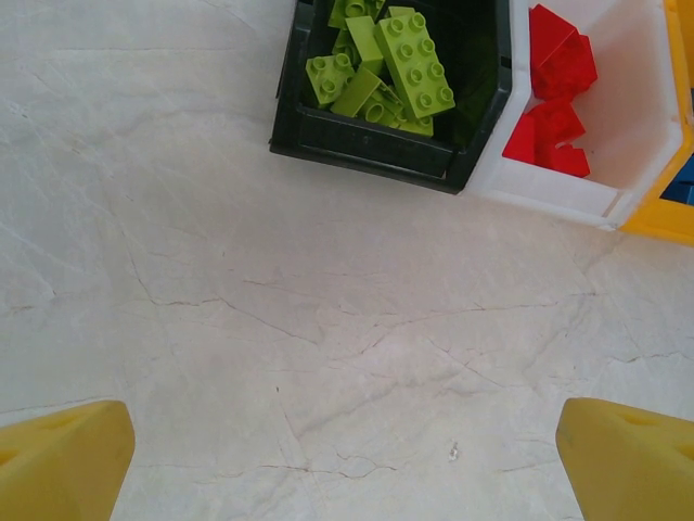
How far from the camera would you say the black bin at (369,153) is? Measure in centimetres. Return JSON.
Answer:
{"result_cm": 24.4}
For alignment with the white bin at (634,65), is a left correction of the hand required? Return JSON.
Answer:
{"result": false}
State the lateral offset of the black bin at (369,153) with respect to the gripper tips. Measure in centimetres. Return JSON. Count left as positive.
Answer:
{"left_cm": -1.6}
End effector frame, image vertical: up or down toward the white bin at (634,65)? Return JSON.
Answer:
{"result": "up"}
